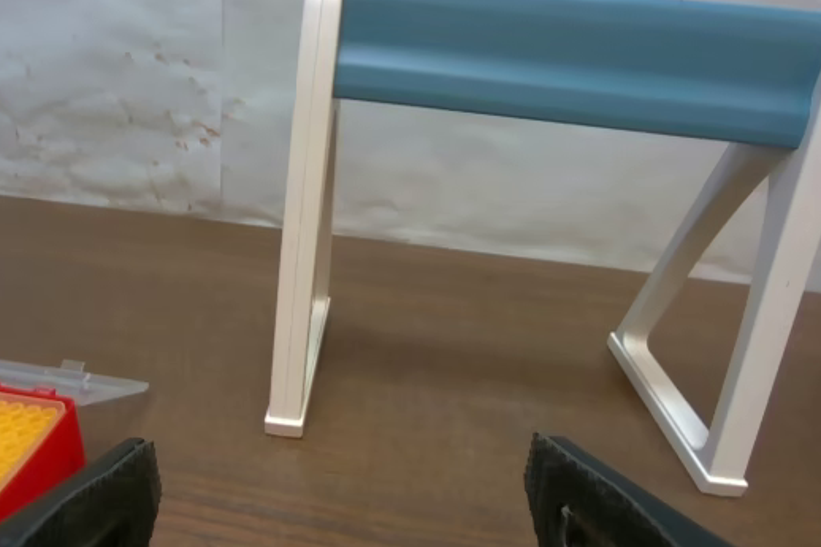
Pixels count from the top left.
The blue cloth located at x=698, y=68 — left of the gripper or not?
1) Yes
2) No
2

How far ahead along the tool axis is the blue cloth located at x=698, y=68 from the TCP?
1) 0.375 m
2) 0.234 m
2

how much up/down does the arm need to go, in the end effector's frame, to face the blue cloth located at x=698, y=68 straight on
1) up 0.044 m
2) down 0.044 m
1

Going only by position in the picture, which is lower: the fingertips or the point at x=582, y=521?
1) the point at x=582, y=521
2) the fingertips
1

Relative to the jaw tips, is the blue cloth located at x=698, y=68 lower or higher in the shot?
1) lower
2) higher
2

